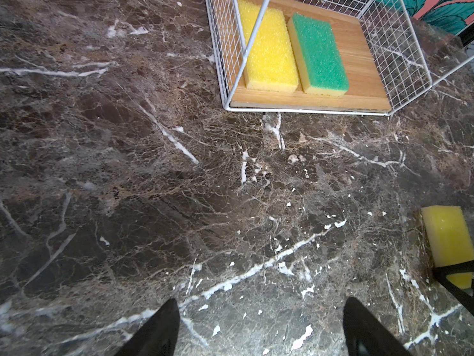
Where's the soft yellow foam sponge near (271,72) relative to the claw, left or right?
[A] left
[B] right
[B]
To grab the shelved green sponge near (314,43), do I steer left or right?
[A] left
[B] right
[B]
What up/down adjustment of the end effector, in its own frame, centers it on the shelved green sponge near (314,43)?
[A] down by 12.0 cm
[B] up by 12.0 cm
[B]
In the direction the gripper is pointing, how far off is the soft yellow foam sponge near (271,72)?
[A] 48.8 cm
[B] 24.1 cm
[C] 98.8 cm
[B]
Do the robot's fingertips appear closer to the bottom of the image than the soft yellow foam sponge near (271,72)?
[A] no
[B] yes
[B]
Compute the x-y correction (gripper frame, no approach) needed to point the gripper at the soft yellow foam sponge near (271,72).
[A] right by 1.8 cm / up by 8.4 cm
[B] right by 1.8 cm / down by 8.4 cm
[A]
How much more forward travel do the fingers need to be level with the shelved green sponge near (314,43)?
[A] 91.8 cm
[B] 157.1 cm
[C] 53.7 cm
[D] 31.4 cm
[D]
